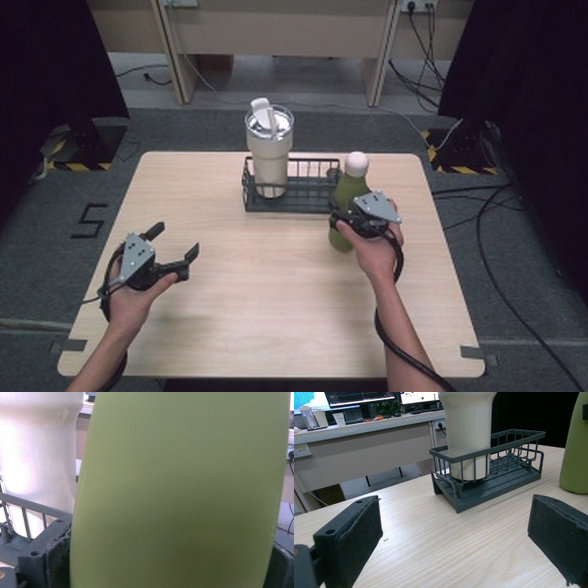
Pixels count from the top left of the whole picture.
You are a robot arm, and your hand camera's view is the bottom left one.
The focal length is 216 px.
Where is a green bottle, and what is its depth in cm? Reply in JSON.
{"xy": [179, 506], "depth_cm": 5.1}
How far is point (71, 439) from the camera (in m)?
0.219
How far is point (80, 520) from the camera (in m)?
0.061
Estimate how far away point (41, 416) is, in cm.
18.1
